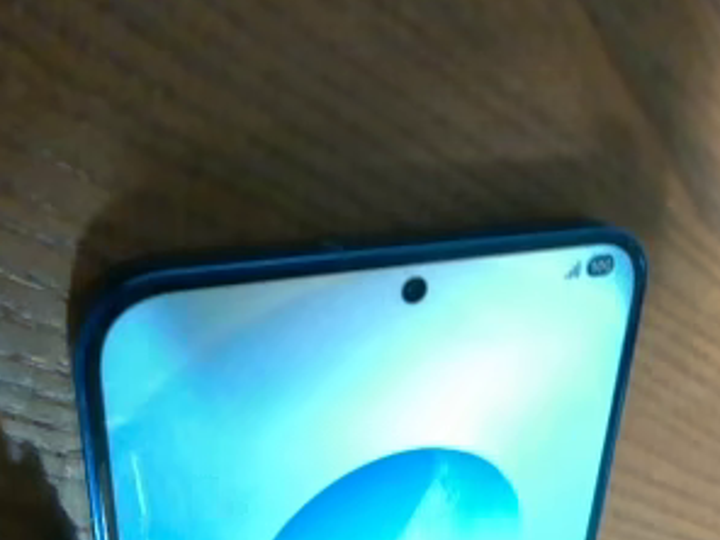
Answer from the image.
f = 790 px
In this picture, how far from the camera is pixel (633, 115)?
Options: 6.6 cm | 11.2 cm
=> 11.2 cm
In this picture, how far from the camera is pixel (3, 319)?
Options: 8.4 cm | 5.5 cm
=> 8.4 cm
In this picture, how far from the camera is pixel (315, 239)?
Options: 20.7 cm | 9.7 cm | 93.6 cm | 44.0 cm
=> 9.7 cm
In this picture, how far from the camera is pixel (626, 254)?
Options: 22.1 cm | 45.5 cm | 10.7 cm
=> 10.7 cm
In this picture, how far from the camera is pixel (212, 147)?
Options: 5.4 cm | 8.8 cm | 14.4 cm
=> 8.8 cm
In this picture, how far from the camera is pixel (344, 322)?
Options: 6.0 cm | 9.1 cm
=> 9.1 cm
